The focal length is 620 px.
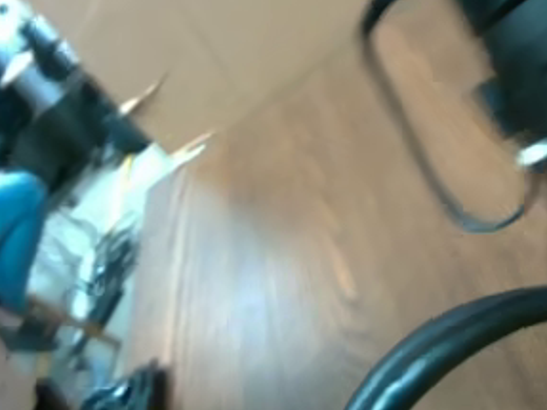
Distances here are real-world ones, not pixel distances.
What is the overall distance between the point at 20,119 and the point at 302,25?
10.605 feet

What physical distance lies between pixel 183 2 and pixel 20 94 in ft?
10.428

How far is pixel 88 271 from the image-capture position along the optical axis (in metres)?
2.894

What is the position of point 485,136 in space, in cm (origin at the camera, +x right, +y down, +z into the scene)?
(19.2, -6.2, 54.7)

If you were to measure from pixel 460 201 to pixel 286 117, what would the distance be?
1.222 ft

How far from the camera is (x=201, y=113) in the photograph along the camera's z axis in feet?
2.993

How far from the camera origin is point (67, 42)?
2.751 ft

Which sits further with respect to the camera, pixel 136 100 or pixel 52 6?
pixel 136 100

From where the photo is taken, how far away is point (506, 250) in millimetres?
441

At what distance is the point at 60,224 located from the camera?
10.850ft

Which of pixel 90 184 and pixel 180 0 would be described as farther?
pixel 90 184

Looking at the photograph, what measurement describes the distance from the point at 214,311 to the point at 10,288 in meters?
1.485

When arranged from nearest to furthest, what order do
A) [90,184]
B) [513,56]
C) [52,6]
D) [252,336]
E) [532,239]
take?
[513,56], [532,239], [252,336], [52,6], [90,184]

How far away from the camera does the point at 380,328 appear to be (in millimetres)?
465

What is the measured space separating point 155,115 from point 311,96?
0.231m

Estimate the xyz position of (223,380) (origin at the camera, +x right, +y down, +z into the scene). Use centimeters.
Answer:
(-4.2, 15.3, 53.7)

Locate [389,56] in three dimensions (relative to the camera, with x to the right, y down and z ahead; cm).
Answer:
(14.7, -18.5, 77.1)

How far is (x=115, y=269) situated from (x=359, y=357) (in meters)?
2.420

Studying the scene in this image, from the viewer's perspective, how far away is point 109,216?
10.545 ft

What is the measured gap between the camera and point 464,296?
43.6cm

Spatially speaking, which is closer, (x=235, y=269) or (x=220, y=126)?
(x=235, y=269)

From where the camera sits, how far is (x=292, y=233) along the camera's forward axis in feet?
2.067

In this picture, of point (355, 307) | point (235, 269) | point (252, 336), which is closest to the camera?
point (355, 307)
